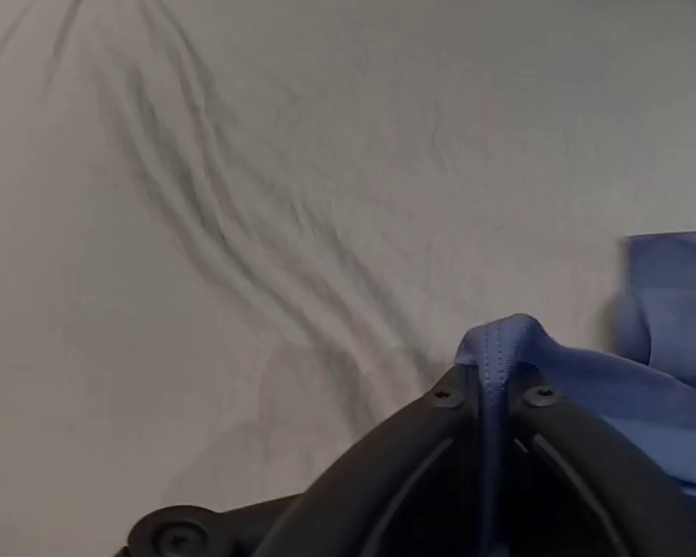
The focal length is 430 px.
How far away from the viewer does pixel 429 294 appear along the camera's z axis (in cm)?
28.3

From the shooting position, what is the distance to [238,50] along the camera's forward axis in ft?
1.36

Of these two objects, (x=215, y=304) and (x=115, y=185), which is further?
(x=115, y=185)

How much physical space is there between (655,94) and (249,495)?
0.58m

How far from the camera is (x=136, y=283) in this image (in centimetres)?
28.8

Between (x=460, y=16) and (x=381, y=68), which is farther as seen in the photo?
(x=460, y=16)

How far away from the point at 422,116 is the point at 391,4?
0.23 m

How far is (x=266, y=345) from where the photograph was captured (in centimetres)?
26.9

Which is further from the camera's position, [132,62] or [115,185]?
[132,62]

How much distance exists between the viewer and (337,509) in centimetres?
6.5

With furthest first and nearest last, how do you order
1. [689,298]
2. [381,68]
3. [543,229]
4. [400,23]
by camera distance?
1. [400,23]
2. [381,68]
3. [543,229]
4. [689,298]

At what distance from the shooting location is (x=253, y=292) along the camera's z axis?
0.938 feet

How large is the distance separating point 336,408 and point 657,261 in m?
0.25

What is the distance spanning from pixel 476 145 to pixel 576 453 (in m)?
0.33

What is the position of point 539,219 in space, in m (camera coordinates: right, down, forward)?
(0.148, -0.043, 0.310)

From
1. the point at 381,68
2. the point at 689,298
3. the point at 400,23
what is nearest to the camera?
the point at 689,298

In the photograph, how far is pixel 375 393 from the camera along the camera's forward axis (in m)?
0.25

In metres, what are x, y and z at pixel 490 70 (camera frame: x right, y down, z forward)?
(0.146, -0.222, 0.405)

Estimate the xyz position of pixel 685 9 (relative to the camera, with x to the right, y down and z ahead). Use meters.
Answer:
(0.671, -0.540, 0.558)

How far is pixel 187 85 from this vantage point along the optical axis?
0.39 metres

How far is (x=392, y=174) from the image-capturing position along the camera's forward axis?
332mm

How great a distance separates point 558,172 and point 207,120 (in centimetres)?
31.6

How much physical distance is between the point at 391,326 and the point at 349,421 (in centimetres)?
6.5
